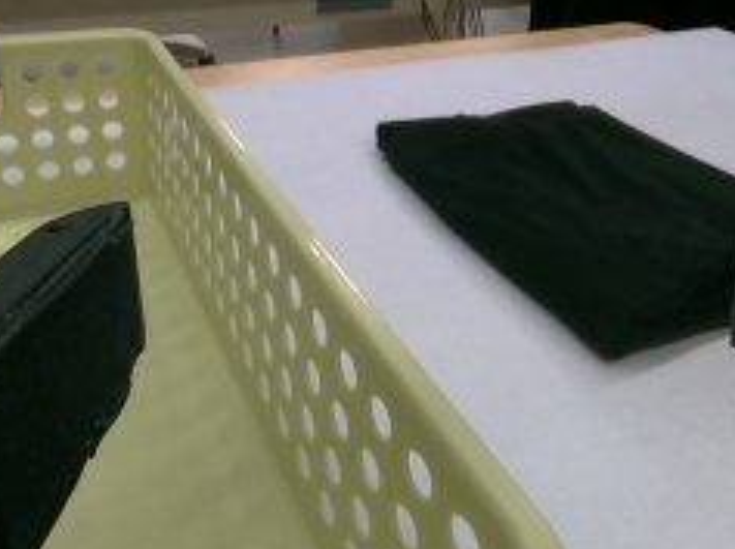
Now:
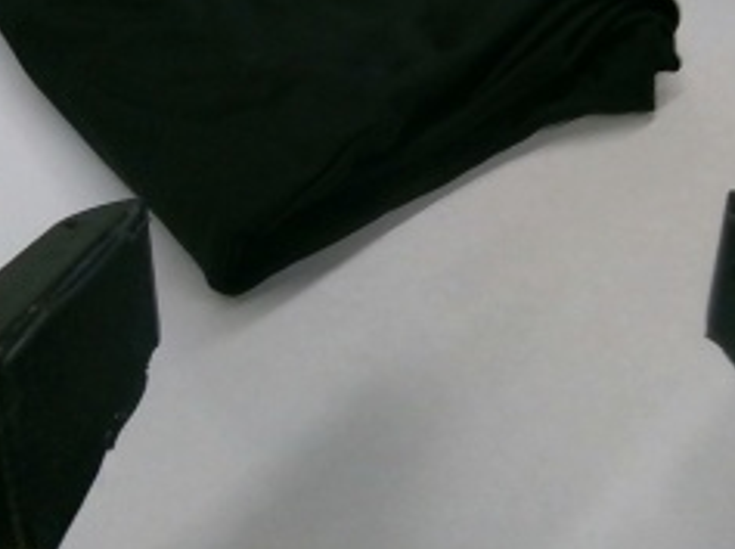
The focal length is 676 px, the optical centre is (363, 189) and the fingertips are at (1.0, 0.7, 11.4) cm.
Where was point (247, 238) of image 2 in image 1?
[631, 324]
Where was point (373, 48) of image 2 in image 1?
[683, 230]
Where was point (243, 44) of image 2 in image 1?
[592, 217]
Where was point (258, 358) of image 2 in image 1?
[634, 400]
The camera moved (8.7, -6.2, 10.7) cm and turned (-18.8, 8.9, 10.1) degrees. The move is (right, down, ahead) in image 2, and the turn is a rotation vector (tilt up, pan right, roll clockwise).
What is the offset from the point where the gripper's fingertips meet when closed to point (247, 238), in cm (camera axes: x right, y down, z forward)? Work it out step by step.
In image 1: (631, 324)
Lens distortion: small
With the camera's turn undone = (631, 324) rotated by (18.8, -8.9, -10.1) degrees = (514, 62)
Disparity in x = 514 - 247 = 267 px
Pixels from centre = 514 - 363 = 151 px
Depth = (focal length · move right - pixels from centre · move ahead) / disparity = (676 · 8.7 - 151 · 10.7) / 267 = (5881.2 - 1615.7) / 267 = 4265.5 / 267 = 16.0 cm
Right of the camera = (x - centre x) · depth / focal length = (247 - 363) · 16.0 / 676 = -2.7 cm
Down from the camera = (y - centre y) · depth / focal length = (238 - 189) · 16.0 / 676 = 1.2 cm
Offset = (right, down, depth) - fingertips = (-2.7, 1.2, 16.0) - (1.0, 0.7, 11.4) = (-3.7, 0.5, 4.6) cm
Would the fingertips close on that exact spot? no
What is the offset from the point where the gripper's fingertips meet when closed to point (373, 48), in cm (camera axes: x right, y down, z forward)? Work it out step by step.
In image 1: (683, 230)
Lens distortion: small
With the camera's turn undone = (683, 230) rotated by (18.8, -8.9, -10.1) degrees = (556, -39)
Disparity in x = 556 - 373 = 183 px
Pixels from centre = 556 - 363 = 193 px
Depth = (focal length · move right - pixels from centre · move ahead) / disparity = (676 · 8.7 - 193 · 10.7) / 183 = (5881.2 - 2065.1) / 183 = 3816.1 / 183 = 20.9 cm
Right of the camera = (x - centre x) · depth / focal length = (373 - 363) · 20.9 / 676 = 0.3 cm
Down from the camera = (y - centre y) · depth / focal length = (48 - 189) · 20.9 / 676 = -4.4 cm
Offset = (right, down, depth) - fingertips = (0.3, -4.4, 20.9) - (1.0, 0.7, 11.4) = (-0.7, -5.1, 9.5) cm
Would the fingertips close on that exact spot? no
